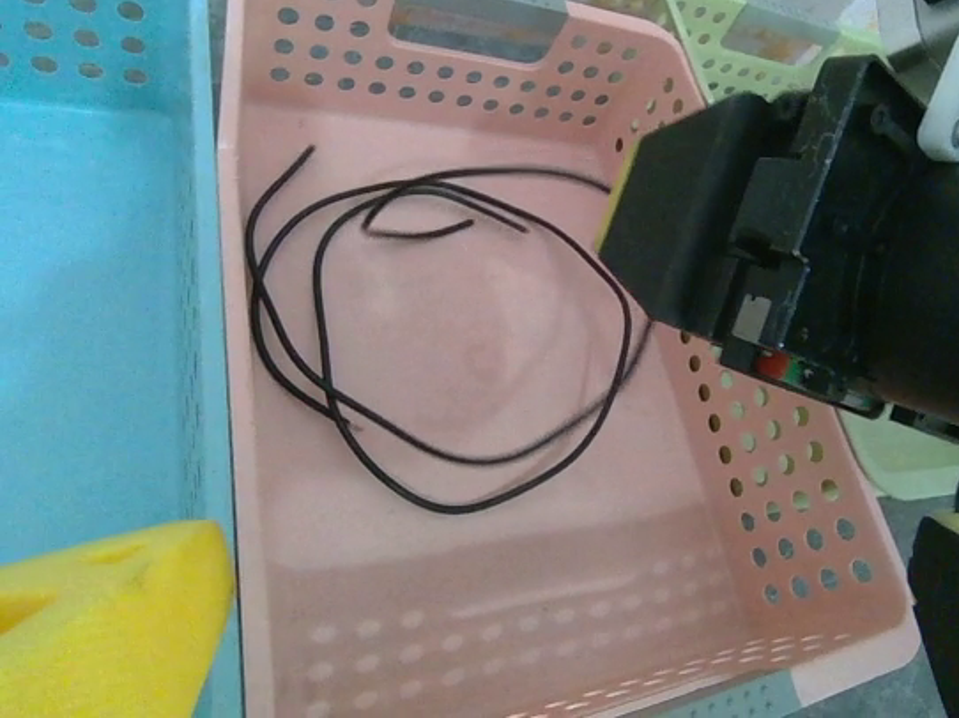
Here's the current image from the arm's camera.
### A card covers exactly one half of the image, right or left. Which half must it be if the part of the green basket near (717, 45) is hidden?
right

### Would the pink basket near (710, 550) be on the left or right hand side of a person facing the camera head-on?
left

